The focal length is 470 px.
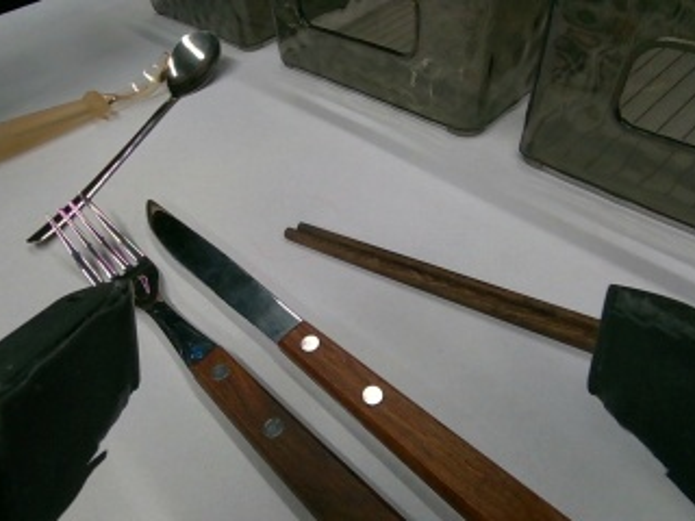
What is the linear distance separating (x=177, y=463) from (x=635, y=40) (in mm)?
193

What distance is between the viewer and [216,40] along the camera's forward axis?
0.299 meters

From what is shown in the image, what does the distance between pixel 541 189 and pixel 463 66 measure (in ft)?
0.207

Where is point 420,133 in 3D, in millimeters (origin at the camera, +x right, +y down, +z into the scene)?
(35, -63, 235)

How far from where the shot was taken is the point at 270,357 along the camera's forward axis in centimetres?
15.8

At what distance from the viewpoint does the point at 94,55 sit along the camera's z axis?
0.352 meters

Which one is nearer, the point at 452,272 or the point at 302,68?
the point at 452,272

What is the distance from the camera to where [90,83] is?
317mm

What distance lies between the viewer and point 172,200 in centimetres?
22.0

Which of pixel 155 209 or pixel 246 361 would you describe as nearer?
pixel 246 361

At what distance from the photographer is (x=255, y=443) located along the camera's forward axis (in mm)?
131

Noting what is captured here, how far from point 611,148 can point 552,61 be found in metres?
0.039

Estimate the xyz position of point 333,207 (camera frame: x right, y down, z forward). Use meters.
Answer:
(-0.007, -0.023, 0.206)

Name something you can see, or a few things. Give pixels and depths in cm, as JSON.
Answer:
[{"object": "knife", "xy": [289, 326], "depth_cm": 16.0}, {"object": "fork", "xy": [181, 326], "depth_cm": 16.4}]

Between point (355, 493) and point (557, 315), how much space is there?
0.282 ft

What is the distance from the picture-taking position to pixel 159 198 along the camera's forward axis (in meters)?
0.222

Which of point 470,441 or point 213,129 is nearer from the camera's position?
point 470,441

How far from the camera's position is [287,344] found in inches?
6.05
